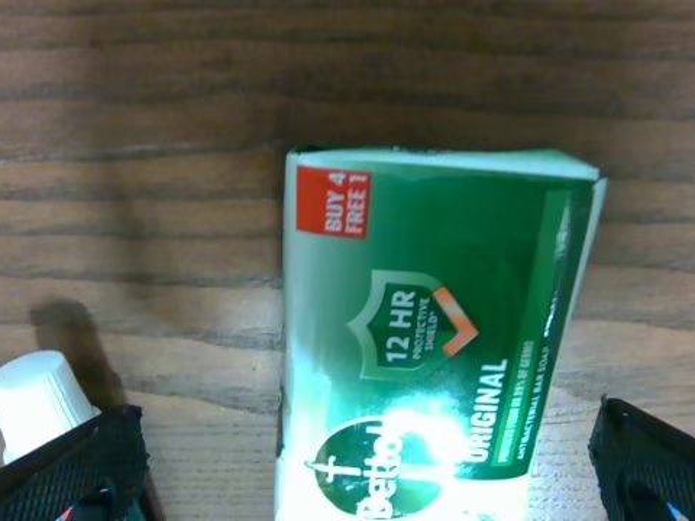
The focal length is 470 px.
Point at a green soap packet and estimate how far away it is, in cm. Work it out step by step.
Position in the image: (439, 238)
Edges: (287, 332), (559, 339)
Span in pixels = √((559 − 287)² + (339 − 332)²) = 272 px
True span ≈ 5.0 cm
Depth = focal length × true span / span in pixels = 470 × 5.0 / 272 = 8.6 cm
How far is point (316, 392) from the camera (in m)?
0.090
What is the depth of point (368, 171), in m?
0.077
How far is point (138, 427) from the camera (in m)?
0.094
